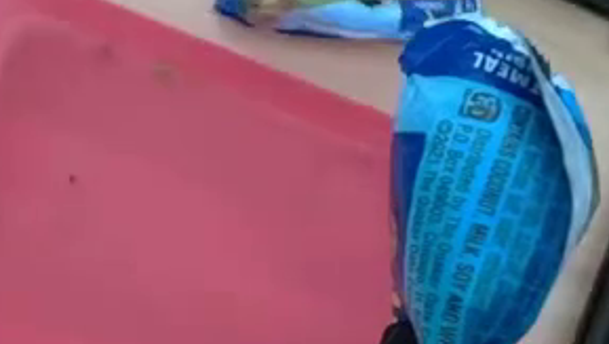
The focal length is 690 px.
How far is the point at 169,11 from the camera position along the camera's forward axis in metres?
0.349

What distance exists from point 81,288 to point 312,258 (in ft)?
0.372

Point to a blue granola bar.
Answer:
(489,169)

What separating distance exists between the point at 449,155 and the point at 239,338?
0.900ft

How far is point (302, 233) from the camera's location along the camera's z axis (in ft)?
1.128

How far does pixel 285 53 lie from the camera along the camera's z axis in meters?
0.349

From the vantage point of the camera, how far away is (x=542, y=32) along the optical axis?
0.352m

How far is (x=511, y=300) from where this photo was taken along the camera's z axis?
81mm

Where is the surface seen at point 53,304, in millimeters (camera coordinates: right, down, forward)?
(-121, 65, 340)

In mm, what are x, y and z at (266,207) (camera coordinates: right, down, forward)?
(-18, 18, 344)

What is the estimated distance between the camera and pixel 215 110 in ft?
1.137

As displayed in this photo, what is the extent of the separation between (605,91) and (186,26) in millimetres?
218

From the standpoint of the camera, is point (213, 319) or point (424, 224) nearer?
point (424, 224)

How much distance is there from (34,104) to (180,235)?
92 millimetres

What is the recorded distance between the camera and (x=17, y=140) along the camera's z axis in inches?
13.54

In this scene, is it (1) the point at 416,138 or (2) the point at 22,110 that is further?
(2) the point at 22,110

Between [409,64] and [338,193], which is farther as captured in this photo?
[338,193]

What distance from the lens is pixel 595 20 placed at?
13.86 inches
